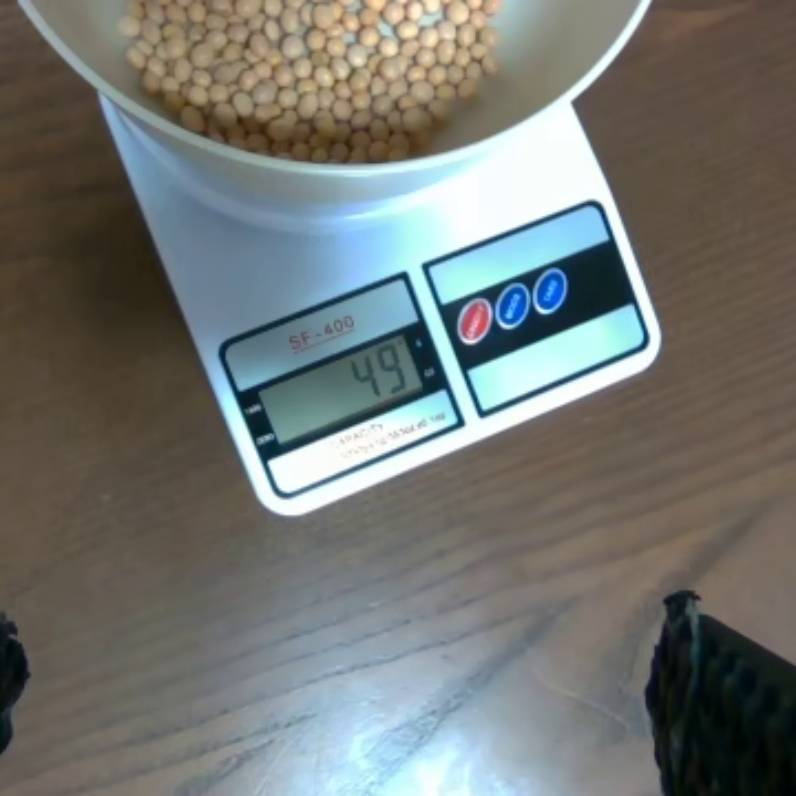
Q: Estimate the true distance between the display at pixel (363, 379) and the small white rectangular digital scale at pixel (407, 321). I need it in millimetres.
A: 25
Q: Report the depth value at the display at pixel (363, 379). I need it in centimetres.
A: 24.3
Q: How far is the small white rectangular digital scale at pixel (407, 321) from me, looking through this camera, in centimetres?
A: 24.5
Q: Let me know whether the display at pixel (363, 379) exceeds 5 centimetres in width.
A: No
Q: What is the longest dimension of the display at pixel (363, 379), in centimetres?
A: 5.2
